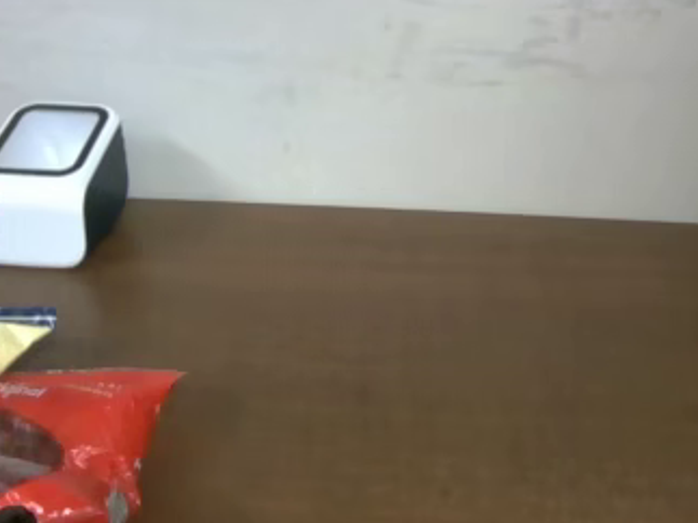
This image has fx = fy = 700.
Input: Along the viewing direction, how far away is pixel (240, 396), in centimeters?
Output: 39.2 centimeters
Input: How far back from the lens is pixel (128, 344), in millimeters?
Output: 434 millimeters
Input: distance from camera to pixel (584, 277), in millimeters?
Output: 525 millimeters
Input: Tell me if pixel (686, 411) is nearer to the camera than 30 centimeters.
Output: nope
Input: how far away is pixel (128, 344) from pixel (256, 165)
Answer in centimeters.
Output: 24.3 centimeters
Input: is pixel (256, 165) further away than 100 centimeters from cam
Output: nope
